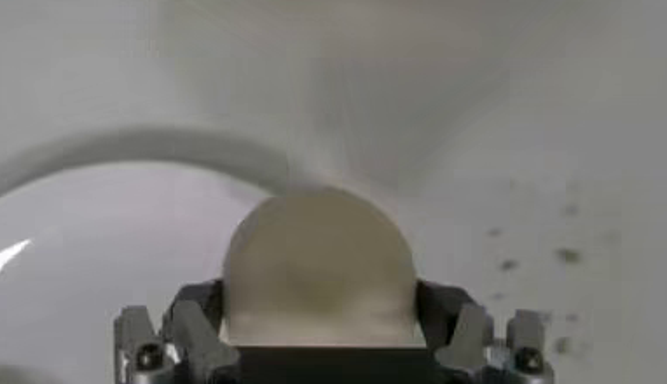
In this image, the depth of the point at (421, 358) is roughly 16.7 centimetres.
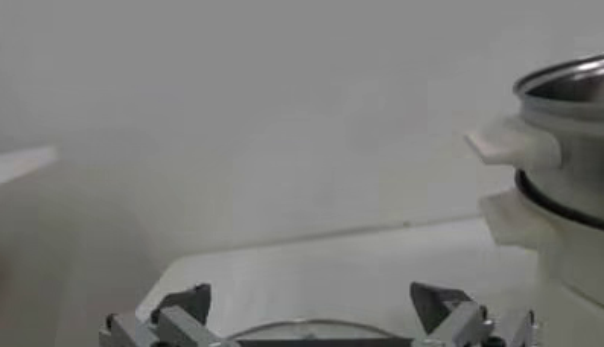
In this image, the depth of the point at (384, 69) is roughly 67.7 centimetres.
